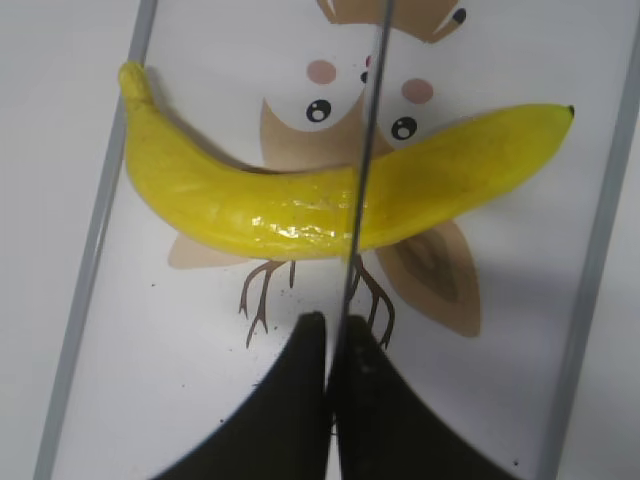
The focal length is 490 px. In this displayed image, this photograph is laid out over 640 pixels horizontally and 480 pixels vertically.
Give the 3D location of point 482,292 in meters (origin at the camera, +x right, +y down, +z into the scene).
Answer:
(0.070, 0.029, 0.216)

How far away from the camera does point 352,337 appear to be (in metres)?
0.104

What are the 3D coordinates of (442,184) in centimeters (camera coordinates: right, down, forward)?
(4.5, -1.5, 18.3)

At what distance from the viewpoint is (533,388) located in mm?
215

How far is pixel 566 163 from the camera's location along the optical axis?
0.213 meters

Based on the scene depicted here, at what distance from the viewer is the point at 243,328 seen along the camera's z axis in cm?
22.3

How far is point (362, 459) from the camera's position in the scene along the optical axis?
0.068m

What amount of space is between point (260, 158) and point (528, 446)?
0.565ft

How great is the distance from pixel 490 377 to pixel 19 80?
256 millimetres

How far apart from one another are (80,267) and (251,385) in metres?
0.096

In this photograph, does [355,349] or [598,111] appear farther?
[598,111]

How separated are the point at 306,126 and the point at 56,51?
0.407 ft

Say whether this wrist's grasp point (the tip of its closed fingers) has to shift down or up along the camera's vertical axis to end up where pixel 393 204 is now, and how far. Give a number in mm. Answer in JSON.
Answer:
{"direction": "up", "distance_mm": 40}

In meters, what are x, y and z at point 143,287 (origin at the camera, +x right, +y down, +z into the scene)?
(-0.083, 0.029, 0.226)

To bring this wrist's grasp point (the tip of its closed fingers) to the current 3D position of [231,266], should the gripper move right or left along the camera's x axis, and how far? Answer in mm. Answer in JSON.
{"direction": "left", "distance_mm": 44}

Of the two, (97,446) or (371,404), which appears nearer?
(371,404)

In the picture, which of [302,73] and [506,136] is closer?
[506,136]

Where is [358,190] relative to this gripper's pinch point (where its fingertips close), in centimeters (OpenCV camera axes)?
(1.1, -4.6, 6.6)

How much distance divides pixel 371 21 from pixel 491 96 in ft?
0.203

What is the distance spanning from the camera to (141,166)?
0.643 feet

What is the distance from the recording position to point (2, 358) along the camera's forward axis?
237 millimetres

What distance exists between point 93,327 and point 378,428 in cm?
19.4

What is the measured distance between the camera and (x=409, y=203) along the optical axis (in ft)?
0.601

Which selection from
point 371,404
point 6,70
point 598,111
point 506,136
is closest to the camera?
point 371,404

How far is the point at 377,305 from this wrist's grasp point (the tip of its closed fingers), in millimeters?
101

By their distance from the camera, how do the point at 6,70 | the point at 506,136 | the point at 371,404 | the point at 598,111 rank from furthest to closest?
the point at 6,70 > the point at 598,111 > the point at 506,136 > the point at 371,404

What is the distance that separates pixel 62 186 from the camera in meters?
0.233
